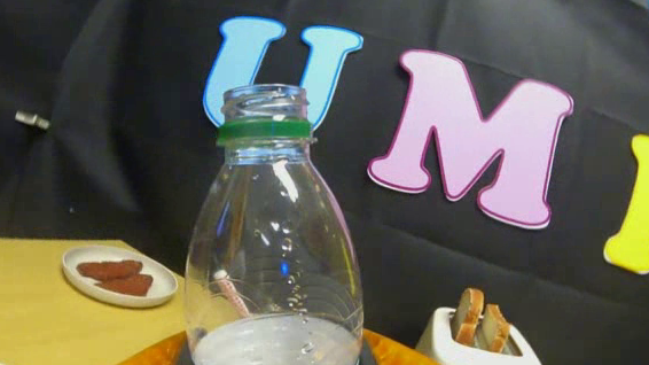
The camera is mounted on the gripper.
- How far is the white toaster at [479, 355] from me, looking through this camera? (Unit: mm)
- Maybe 278 mm.
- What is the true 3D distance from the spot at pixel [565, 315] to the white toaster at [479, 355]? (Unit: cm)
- The distance is about 39.3 cm.
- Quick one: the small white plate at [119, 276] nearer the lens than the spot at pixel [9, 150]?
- Yep
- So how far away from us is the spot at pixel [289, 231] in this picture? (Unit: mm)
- It's 107 mm away.
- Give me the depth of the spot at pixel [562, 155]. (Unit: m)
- About 0.569 m from the camera.
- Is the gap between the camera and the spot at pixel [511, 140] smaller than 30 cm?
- Nope
